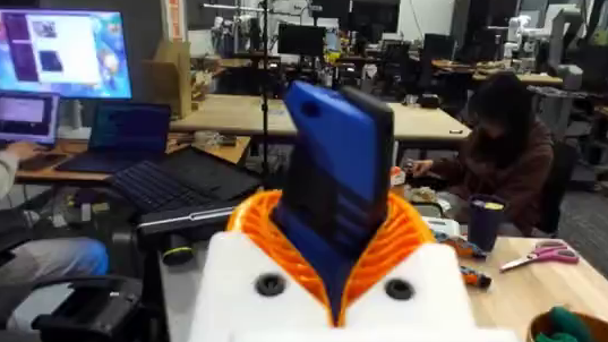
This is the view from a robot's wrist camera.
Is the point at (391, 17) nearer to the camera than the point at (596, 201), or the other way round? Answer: the point at (596, 201)
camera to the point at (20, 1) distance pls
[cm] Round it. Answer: 264 cm
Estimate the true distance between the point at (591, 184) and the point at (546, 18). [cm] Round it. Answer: 217 cm
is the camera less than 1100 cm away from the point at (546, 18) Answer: yes
